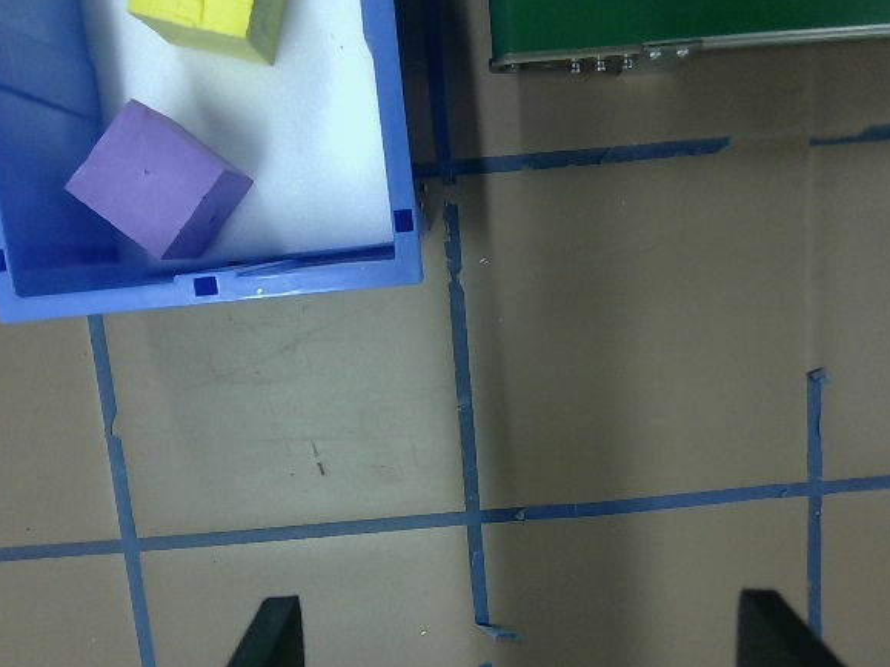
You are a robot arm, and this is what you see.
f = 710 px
What is the distance between the yellow cube at (x=202, y=13) and the purple cube at (x=156, y=179), measured point to point? Answer: 87 mm
